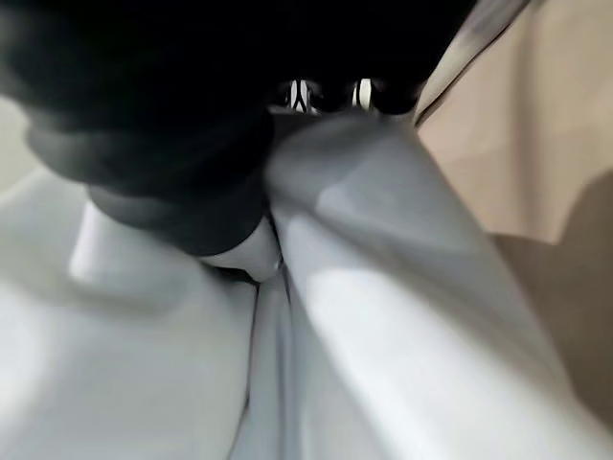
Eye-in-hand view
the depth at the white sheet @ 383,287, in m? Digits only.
0.077

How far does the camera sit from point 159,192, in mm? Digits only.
66

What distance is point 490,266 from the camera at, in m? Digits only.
0.083

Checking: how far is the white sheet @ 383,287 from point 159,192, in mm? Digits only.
60

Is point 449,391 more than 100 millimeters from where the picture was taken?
no

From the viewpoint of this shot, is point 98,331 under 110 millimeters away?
yes

